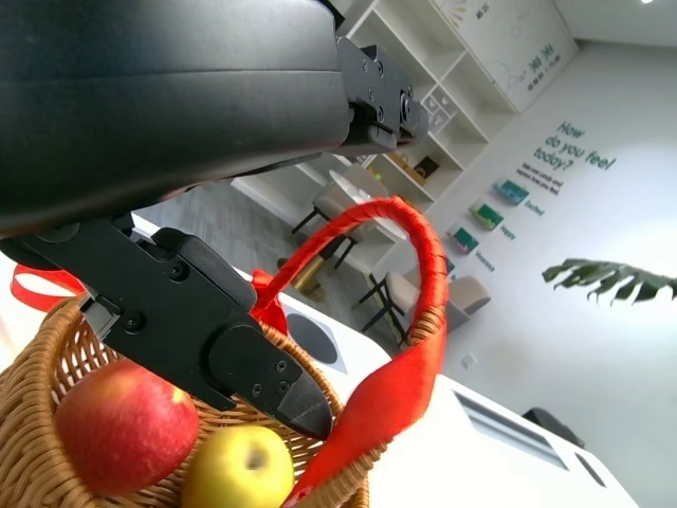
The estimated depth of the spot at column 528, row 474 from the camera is 0.68 m.
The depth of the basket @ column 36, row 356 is 0.16 m.
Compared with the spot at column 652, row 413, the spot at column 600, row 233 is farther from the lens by 0.62 m.
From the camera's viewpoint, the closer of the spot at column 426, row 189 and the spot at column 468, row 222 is the spot at column 468, row 222.
